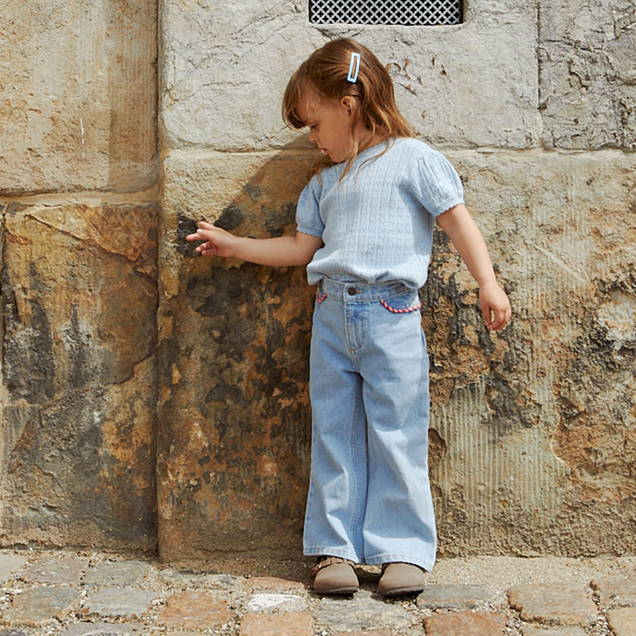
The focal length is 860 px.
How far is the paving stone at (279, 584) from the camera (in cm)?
228.3
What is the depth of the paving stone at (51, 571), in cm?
238.9
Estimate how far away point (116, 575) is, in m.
2.373
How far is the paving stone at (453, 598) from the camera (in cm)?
217.6
